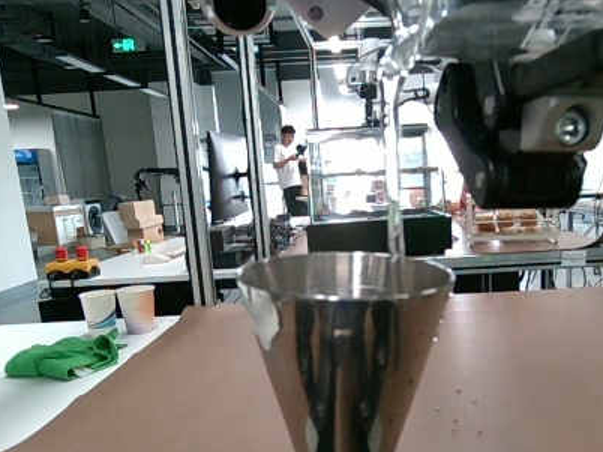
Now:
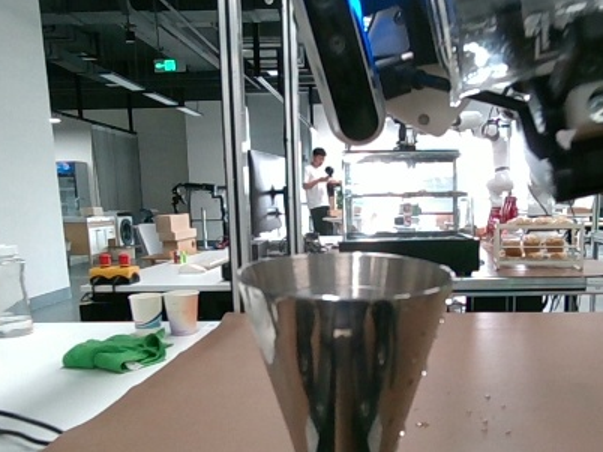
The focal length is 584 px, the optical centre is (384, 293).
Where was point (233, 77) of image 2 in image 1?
[178, 56]
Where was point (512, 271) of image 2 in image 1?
[486, 247]
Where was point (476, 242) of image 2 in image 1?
[448, 218]
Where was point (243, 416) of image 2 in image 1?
[195, 426]
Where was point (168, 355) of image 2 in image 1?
[121, 357]
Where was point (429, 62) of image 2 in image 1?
moved
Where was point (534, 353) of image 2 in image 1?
[508, 338]
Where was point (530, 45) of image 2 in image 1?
moved
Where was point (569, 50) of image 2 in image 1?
moved
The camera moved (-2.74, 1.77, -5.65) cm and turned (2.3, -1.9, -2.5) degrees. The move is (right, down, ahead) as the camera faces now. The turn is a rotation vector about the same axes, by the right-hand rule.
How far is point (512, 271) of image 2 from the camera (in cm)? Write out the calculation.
Same point in image 1: (486, 247)
Lens distortion: small
Without the rotation = (486, 247) rotated by (-2.3, 1.9, 2.5) degrees = (507, 275)
Parallax in x = 507 - 512 = -5 px, too small to triangulate
Estimated depth ≈ 208.9 cm
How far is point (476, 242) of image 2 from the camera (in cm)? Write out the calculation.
Same point in image 1: (448, 218)
Lens distortion: small
Without the rotation = (448, 218) rotated by (-2.3, 1.9, 2.5) degrees = (470, 245)
Parallax in x = 470 - 476 = -6 px, too small to triangulate
Estimated depth ≈ 199.3 cm
